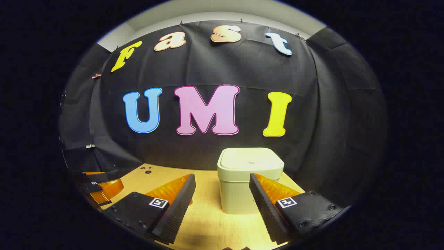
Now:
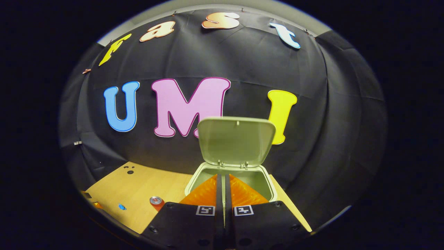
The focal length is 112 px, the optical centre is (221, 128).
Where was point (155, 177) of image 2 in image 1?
[174, 174]
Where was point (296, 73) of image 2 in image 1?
[289, 76]
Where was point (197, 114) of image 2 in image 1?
[214, 114]
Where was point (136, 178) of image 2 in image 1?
[154, 177]
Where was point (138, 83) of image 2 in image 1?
[160, 89]
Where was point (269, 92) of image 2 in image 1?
[269, 94]
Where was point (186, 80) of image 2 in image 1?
[204, 87]
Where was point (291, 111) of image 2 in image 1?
[287, 109]
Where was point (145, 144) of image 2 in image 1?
[165, 143]
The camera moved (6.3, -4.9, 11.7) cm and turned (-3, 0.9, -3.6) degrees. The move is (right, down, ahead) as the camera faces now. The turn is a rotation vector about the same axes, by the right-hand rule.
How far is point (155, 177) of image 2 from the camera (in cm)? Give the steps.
Match in image 1: (174, 174)
Lens distortion: too large to triangulate
Depth by eye: about 56.3 cm
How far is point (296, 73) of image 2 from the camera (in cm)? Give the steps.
Match in image 1: (289, 76)
Lens distortion: too large to triangulate
Depth by eye: about 39.9 cm
